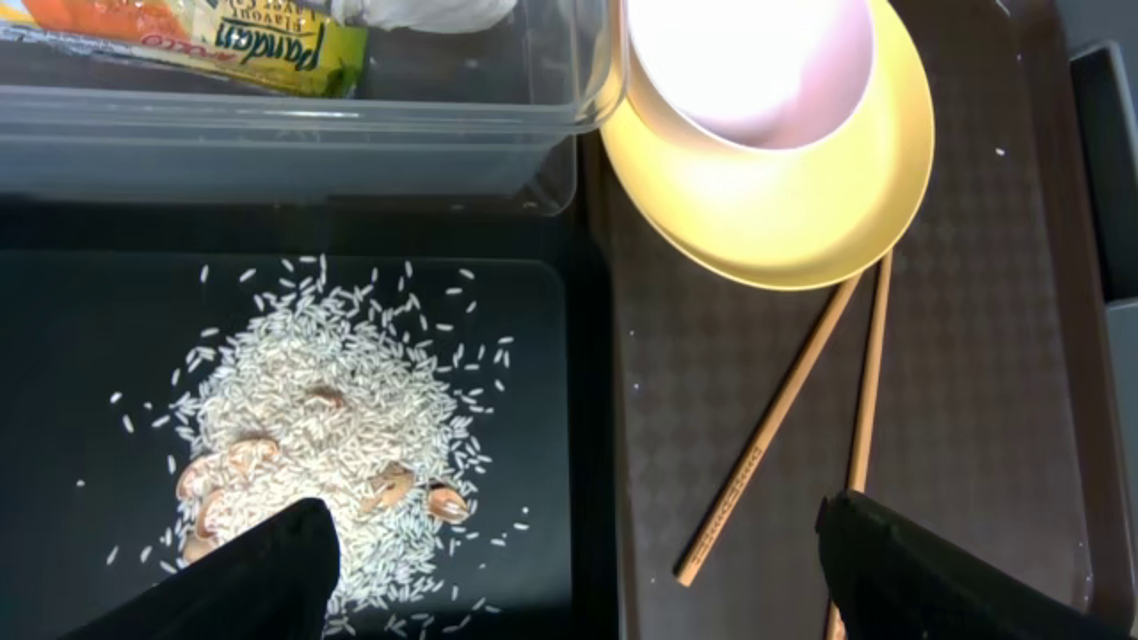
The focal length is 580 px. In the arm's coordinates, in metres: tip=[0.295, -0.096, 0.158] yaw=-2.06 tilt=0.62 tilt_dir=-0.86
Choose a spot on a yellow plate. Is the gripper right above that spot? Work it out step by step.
Yellow plate: pixel (785, 219)
Spot straight below the gripper: (477, 438)
Error right in the picture ≈ 0.151 m
Error up in the picture ≈ 0.109 m
Picture right, in the arm's axes = (cos(yaw), sin(yaw)) = (cos(-2.06), sin(-2.06)) = (-0.470, -0.883)
Picture up, in the arm's axes = (-sin(yaw), cos(yaw)) = (0.883, -0.470)
Move = error right · picture right + error up · picture up = 0.151 · (-0.470, -0.883) + 0.109 · (0.883, -0.470) = (0.025, -0.185) m
Goal = tip + move = (0.295, -0.096) + (0.025, -0.185) = (0.320, -0.281) m
Length of the move = √(0.025² + (-0.185)²) = 0.187 m
Lined up (within 0.02 m)? 0.187 ≥ 0.02, so no
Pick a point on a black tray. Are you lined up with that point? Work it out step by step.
Black tray: pixel (109, 308)
Spot straight below the gripper: (477, 438)
Error right in the picture ≈ -0.145 m
Error up in the picture ≈ 0.051 m
Picture right, in the arm's axes = (cos(yaw), sin(yaw)) = (cos(-2.06), sin(-2.06)) = (-0.470, -0.883)
Picture up, in the arm's axes = (-sin(yaw), cos(yaw)) = (0.883, -0.470)
Move = error right · picture right + error up · picture up = -0.145 · (-0.470, -0.883) + 0.051 · (0.883, -0.470) = (0.113, 0.104) m
Goal = tip + move = (0.295, -0.096) + (0.113, 0.104) = (0.408, 0.008) m
Length of the move = √(0.113² + 0.104²) = 0.154 m
Lined up (within 0.02 m)? 0.154 ≥ 0.02, so no
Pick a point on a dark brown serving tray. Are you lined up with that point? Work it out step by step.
Dark brown serving tray: pixel (998, 463)
Spot straight below the gripper: (477, 438)
Error right in the picture ≈ 0.285 m
Error up in the picture ≈ -0.017 m
Picture right, in the arm's axes = (cos(yaw), sin(yaw)) = (cos(-2.06), sin(-2.06)) = (-0.470, -0.883)
Picture up, in the arm's axes = (-sin(yaw), cos(yaw)) = (0.883, -0.470)
Move = error right · picture right + error up · picture up = 0.285 · (-0.470, -0.883) + (-0.017) · (0.883, -0.470) = (-0.149, -0.244) m
Goal = tip + move = (0.295, -0.096) + (-0.149, -0.244) = (0.146, -0.340) m
Length of the move = √((-0.149)² + (-0.244)²) = 0.286 m
Lined up (within 0.02 m)? 0.286 ≥ 0.02, so no
